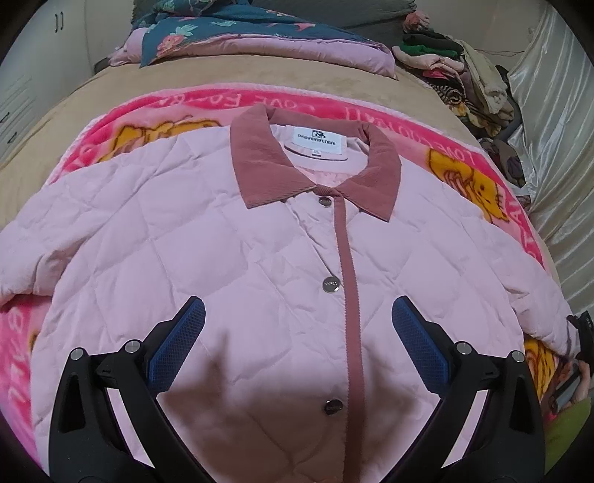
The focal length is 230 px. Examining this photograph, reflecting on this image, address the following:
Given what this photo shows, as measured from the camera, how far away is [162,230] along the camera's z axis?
0.18 meters

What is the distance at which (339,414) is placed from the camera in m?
0.12

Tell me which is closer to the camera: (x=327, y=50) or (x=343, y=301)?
(x=343, y=301)

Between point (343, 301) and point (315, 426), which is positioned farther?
point (343, 301)

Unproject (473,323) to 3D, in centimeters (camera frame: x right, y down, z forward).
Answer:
(18.3, 9.0, 17.1)

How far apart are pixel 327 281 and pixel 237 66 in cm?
78.1

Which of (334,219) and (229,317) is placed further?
(334,219)

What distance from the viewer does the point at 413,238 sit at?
0.23 meters

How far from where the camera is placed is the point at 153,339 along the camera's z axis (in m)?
0.07

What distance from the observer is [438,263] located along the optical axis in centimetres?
21.1

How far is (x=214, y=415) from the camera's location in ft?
0.36

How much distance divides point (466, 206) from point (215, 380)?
0.38 meters

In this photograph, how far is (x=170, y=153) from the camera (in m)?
0.24

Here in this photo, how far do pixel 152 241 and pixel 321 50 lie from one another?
1004 mm

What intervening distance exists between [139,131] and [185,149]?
17.2 centimetres

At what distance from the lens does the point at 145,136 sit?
0.29 meters

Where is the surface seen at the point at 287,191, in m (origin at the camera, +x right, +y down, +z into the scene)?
(-0.009, -0.046, 0.232)
